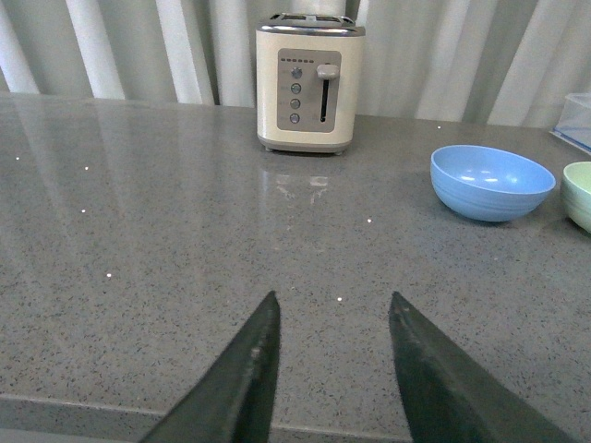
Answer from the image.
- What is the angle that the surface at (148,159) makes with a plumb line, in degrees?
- 90 degrees
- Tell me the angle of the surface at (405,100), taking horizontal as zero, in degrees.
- 87 degrees
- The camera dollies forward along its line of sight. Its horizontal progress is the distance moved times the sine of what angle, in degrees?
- 59 degrees
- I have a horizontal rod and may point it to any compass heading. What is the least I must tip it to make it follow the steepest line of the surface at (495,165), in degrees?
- 68 degrees
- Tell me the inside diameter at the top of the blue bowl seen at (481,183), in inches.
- 5.0 inches
